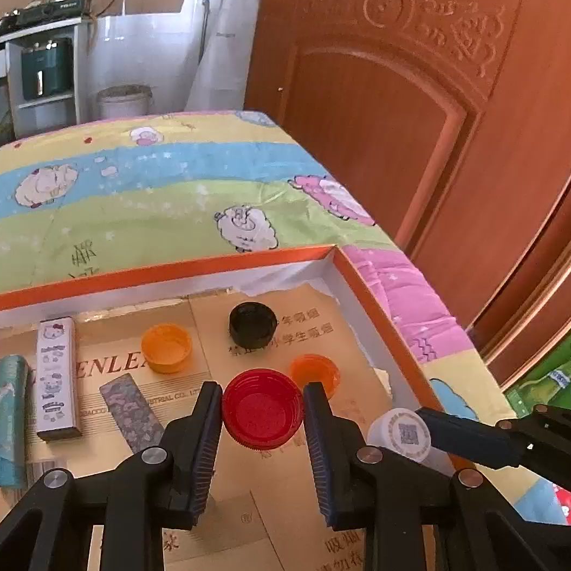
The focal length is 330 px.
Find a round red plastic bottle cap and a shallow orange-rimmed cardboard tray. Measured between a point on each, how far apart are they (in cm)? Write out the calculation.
Round red plastic bottle cap: pixel (263, 415), depth ≈ 12.1 cm
Shallow orange-rimmed cardboard tray: pixel (141, 277), depth ≈ 20.4 cm
Offset in the image plane ≈ 9.9 cm
Depth offset = 20.4 − 12.1 = 8.3 cm
Straight-line distance = √(offset in the image plane² + depth offset²) = √(9.9² + 8.3²) = 12.9 cm
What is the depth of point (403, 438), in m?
0.13
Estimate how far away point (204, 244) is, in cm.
27.6
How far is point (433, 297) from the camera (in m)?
0.28
